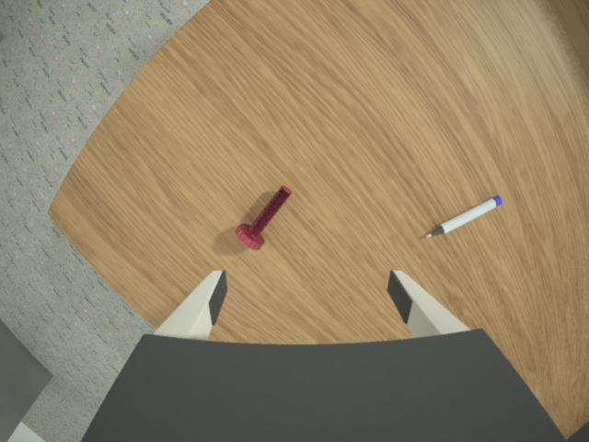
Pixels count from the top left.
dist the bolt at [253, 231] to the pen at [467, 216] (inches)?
Straight line: 9 inches.
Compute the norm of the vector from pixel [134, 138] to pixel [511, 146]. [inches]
Roughly 16 inches.
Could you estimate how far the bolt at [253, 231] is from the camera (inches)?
That's 10 inches.
